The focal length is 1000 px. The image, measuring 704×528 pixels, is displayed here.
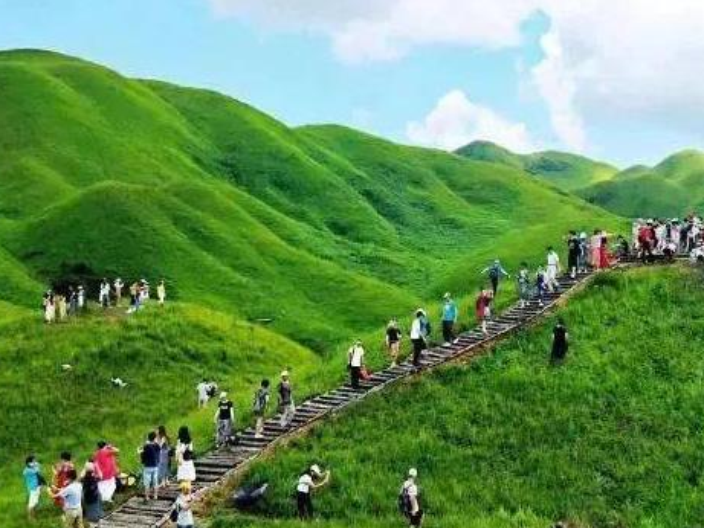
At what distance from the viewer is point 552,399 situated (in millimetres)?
33661

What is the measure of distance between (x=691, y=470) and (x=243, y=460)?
13.7 m

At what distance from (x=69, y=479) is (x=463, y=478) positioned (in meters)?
11.2

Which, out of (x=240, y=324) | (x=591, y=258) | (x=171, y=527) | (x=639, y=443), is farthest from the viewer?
(x=240, y=324)

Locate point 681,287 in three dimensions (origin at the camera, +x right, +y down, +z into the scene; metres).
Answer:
(13.60, 0.98, 40.58)

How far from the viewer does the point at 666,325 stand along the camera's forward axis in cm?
3802

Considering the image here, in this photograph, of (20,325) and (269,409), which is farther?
(20,325)

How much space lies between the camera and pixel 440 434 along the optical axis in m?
32.0

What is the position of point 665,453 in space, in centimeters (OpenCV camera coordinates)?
(987, 600, 3104)

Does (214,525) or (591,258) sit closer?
(214,525)

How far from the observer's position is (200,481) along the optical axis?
29.6 m

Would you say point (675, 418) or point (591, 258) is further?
point (591, 258)

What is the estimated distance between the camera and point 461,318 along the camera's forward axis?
43412mm

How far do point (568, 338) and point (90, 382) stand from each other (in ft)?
71.9

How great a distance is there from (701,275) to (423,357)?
13.3 m

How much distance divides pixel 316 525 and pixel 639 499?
9636mm

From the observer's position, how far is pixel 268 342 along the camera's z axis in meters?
57.5

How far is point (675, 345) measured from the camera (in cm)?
3680

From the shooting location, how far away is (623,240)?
44575 mm

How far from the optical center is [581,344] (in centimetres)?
3670

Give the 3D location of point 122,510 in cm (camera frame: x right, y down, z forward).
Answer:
(-626, 677, 2810)

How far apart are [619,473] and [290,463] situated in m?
9.94

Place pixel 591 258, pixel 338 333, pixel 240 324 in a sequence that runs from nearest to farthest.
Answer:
pixel 591 258 < pixel 240 324 < pixel 338 333
